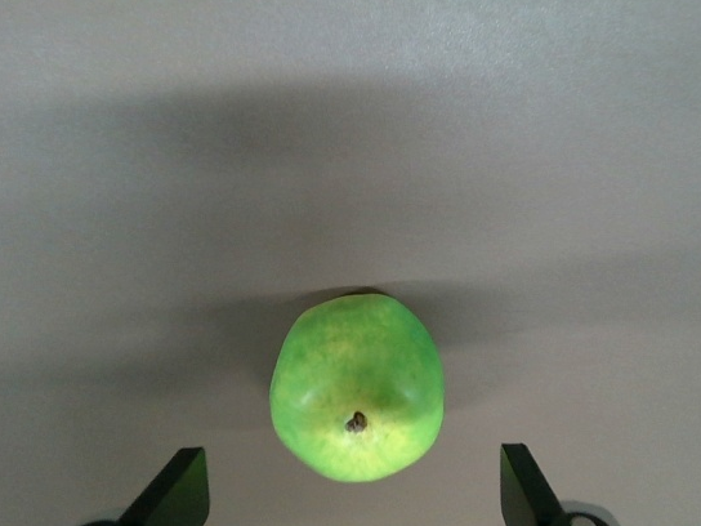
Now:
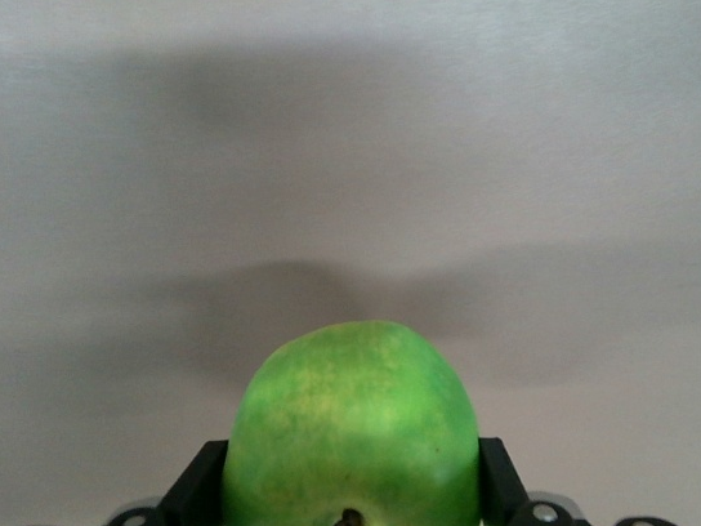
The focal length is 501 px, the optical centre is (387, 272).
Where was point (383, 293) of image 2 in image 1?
[223, 343]
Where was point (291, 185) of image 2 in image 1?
[127, 249]
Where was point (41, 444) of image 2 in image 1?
out of view
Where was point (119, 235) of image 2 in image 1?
out of view
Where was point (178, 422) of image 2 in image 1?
[50, 466]
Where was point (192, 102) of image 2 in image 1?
[30, 180]
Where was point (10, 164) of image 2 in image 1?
out of view
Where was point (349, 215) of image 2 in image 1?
[183, 275]
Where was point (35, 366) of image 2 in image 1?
out of view
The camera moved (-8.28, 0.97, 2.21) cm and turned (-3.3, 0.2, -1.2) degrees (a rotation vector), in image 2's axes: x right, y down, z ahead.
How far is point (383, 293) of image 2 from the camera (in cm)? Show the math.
Match in image 1: (223, 343)
Lens distortion: small
Without the rotation = (223, 343) rotated by (3.3, -0.2, 1.2) degrees = (221, 310)
Shift in x = 221 - 383 = -162 px
Pixels from centre = 221 - 387 = -166 px
Depth = (focal length * move right - pixels from centre * move ahead) / shift = (501 * (-8.28) - (-166) * 2.21) / (-162) = (-4148.28 - (-366.86)) / (-162) = -3781.42 / (-162) = 23.3 cm
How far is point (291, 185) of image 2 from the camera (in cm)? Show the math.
Match in image 1: (127, 249)
Lens distortion: small
Without the rotation = (127, 249) rotated by (3.3, -0.2, 1.2) degrees = (124, 214)
Shift in x = 124 - 291 = -167 px
Pixels from centre = 124 - 387 = -263 px
Depth = (focal length * move right - pixels from centre * move ahead) / shift = (501 * (-8.28) - (-263) * 2.21) / (-167) = (-4148.28 - (-581.23)) / (-167) = -3567.05 / (-167) = 21.4 cm
